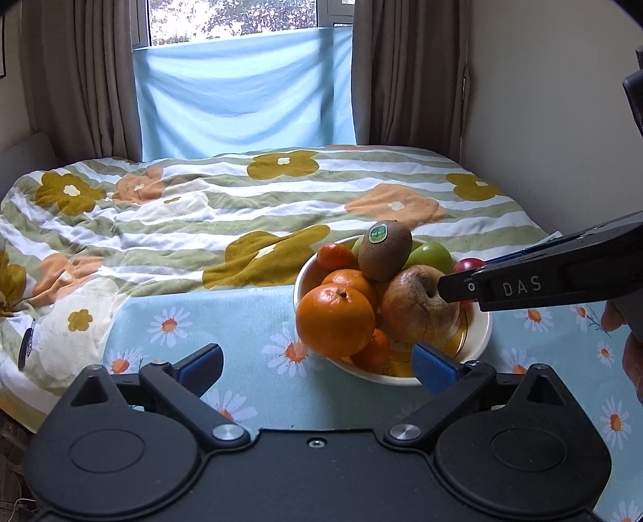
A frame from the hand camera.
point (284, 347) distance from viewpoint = 27.7 cm
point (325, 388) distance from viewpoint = 24.5 cm
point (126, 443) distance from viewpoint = 4.9 cm
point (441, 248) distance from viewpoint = 30.5 cm
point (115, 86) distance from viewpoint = 94.4 cm
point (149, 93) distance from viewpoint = 111.7 cm
